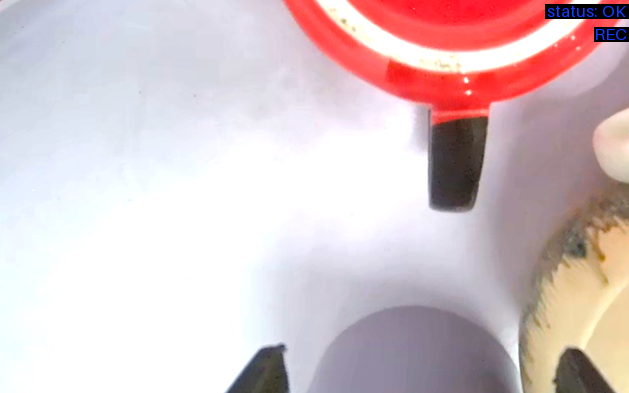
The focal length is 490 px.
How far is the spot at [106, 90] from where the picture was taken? Roughly 8.0 in from the viewpoint.
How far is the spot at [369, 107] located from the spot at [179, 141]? Just about 2.9 in.
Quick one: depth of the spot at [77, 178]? Somewhere near 8.5 in.
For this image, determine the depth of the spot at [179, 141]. About 8.0 in from the camera.
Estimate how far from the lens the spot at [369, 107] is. Close to 7.1 in.
